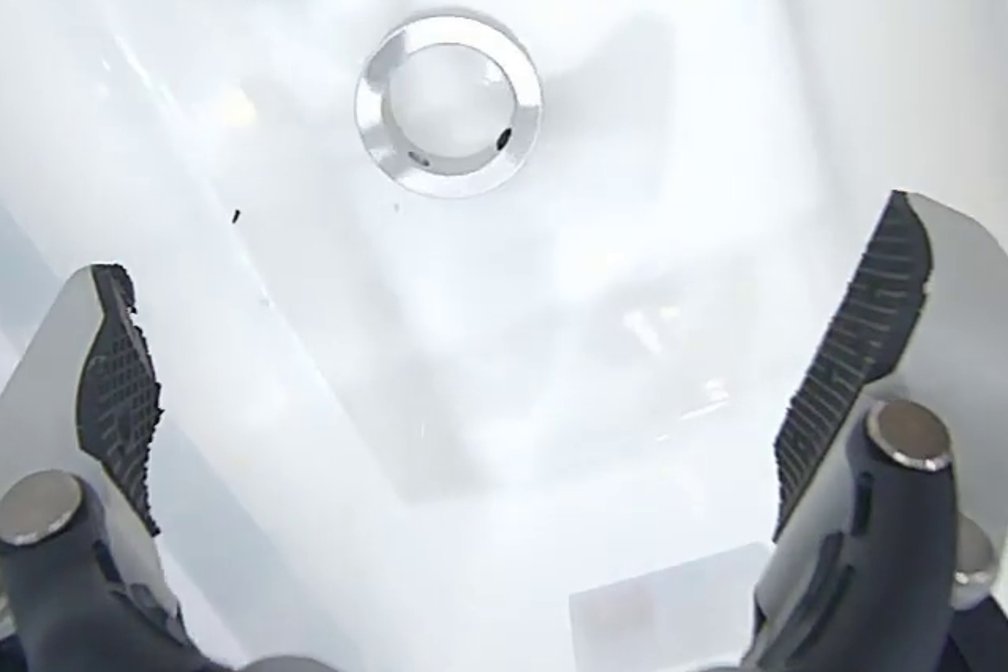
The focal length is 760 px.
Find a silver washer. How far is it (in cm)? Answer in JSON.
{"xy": [433, 174], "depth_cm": 22.3}
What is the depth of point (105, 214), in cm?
22.5
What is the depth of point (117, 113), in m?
0.21
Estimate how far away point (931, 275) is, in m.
0.09
